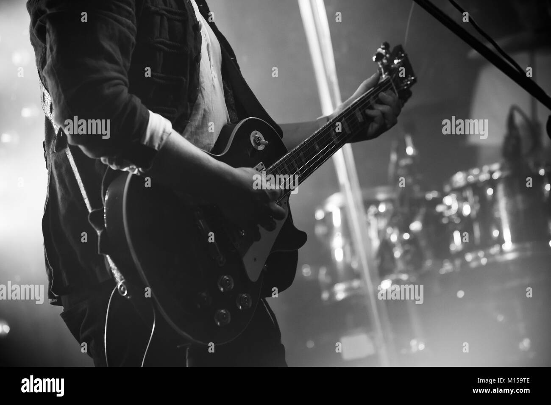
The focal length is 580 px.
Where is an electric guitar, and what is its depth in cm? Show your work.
Pixel: (206, 241)
Edge pixels: (124, 293), (407, 56)
Size in pixels = sqrt((407 - 124)^2 + (293 - 56)^2) = 369 px
Physical size ≈ 80.5 cm
Distance from the camera = focal length * physical size / size in pixels = 580 * 80.5 / 369 = 126.5 cm
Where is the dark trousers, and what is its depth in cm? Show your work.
Pixel: (163, 338)
Edge pixels: (61, 317), (284, 353)
Size in pixels = sqrt((284 - 61)^2 + (353 - 317)^2) = 226 px
Physical size ≈ 50.0 cm
Distance from the camera = focal length * physical size / size in pixels = 580 * 50.0 / 226 = 128.3 cm
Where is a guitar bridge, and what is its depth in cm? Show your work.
Pixel: (207, 236)
Edge pixels: (196, 209), (222, 265)
Size in pixels = sqrt((222 - 196)^2 + (265 - 209)^2) = 62 px
Physical size ≈ 13.8 cm
Distance from the camera = focal length * physical size / size in pixels = 580 * 13.8 / 62 = 129.1 cm
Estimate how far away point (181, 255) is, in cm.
121.6
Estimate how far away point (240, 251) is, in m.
1.32
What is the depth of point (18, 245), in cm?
183.9
